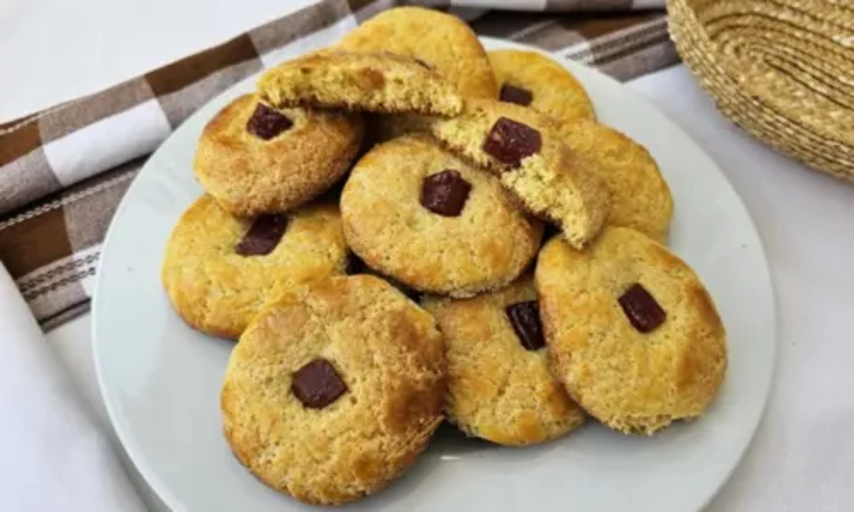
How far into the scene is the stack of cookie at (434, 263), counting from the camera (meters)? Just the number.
0.535
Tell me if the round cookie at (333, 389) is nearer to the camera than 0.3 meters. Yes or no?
No
